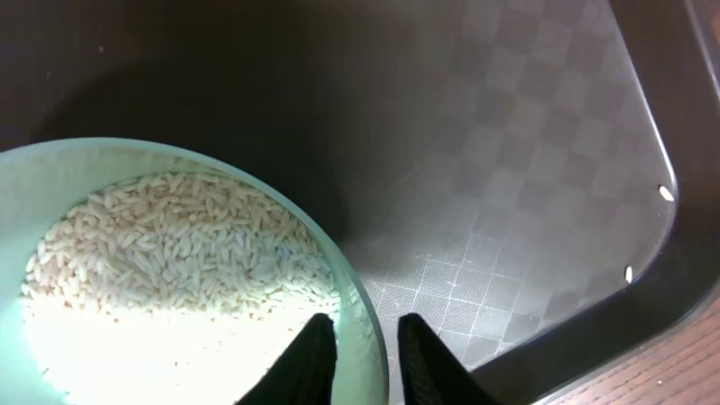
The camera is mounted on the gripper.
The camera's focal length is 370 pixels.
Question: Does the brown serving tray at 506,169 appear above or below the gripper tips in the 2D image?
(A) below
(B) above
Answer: (B) above

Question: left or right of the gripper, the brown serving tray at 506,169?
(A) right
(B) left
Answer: (A) right

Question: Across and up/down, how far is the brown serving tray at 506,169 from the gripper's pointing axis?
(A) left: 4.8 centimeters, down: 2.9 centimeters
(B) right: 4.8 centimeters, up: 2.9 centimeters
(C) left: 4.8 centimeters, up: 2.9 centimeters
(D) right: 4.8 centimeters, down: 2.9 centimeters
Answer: (B) right: 4.8 centimeters, up: 2.9 centimeters

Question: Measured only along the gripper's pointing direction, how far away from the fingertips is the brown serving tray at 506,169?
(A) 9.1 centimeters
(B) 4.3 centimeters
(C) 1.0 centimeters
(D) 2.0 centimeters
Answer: (B) 4.3 centimeters

